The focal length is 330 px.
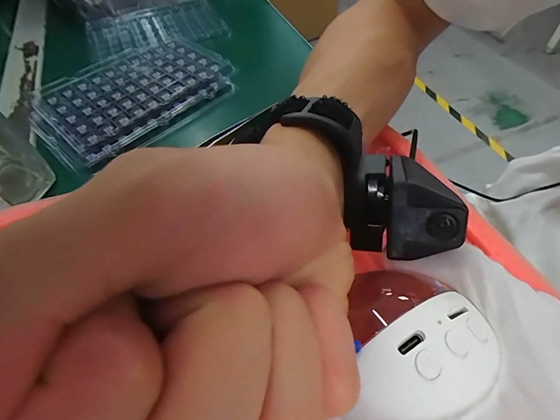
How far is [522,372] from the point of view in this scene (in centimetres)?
9.7

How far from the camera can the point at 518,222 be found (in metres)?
0.325

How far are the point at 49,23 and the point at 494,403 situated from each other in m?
0.616

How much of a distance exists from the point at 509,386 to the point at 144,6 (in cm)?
54.5

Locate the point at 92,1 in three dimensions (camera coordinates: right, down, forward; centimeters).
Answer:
(-25.5, -28.3, 44.7)

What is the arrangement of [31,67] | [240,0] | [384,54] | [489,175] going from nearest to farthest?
1. [384,54]
2. [31,67]
3. [240,0]
4. [489,175]

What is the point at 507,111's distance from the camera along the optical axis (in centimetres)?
146.2

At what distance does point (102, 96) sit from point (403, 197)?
31.0 centimetres

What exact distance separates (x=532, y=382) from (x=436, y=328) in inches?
1.09

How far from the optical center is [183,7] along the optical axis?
0.464 meters

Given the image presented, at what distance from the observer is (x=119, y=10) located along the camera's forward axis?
0.445 m

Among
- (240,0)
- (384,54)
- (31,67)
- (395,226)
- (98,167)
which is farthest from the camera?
(240,0)

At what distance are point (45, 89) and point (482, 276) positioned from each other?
0.383 meters

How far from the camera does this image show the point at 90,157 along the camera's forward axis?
27.6cm

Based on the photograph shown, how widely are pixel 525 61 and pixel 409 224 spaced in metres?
2.286

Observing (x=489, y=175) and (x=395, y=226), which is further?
(x=489, y=175)

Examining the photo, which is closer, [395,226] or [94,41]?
[395,226]

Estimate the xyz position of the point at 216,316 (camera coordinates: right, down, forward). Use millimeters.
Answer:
(-12, 20, 61)

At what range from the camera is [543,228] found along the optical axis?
0.314 meters

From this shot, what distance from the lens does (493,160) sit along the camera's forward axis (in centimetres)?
130.8

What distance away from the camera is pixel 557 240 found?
1.004ft

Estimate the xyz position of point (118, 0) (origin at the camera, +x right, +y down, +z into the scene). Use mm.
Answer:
(-220, -285, 448)

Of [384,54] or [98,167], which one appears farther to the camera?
[98,167]
